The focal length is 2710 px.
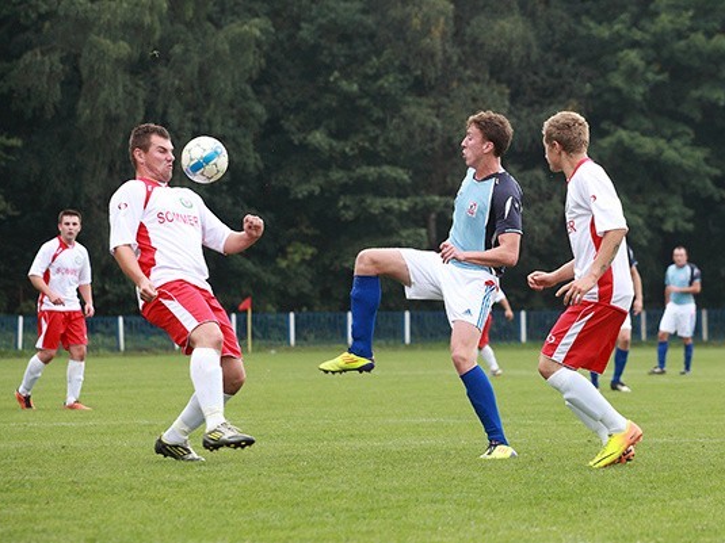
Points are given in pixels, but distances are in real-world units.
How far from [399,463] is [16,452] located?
3.42 m

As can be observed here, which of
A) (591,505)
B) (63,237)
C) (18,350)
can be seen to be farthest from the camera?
(18,350)

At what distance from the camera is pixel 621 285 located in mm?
18023

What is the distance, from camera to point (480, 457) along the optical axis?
19043 millimetres

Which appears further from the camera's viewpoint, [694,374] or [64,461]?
[694,374]

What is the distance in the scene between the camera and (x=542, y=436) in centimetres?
2298

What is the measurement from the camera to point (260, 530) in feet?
42.8

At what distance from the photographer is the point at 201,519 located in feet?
44.6

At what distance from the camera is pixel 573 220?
1812 cm

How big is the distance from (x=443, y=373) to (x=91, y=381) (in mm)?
7291

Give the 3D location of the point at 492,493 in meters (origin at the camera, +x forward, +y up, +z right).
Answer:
(15.29, -1.25, 0.73)

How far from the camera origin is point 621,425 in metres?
18.1

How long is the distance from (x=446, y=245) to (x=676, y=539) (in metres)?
6.85

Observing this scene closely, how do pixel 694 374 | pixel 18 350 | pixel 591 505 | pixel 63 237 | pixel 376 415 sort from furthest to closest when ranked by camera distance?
pixel 18 350 → pixel 694 374 → pixel 63 237 → pixel 376 415 → pixel 591 505

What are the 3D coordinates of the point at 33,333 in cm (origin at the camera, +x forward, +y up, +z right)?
(7498, -173, -911)

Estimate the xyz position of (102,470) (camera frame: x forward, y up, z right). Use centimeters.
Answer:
(1757, -129, -169)

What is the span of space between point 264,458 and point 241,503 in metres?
4.52

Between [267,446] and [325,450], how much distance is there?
995 mm

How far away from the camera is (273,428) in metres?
25.0

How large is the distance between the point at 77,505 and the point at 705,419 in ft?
43.5

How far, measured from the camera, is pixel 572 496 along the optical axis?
15127mm

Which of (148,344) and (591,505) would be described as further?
(148,344)

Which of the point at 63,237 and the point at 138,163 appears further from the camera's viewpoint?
the point at 63,237
